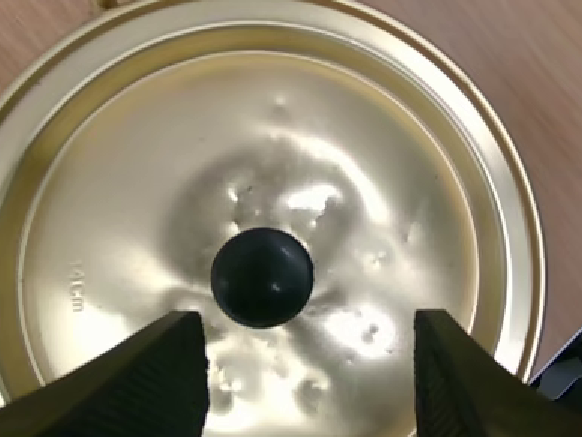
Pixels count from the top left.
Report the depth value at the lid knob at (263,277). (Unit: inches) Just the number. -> 6.1
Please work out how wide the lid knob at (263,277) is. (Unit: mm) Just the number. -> 28
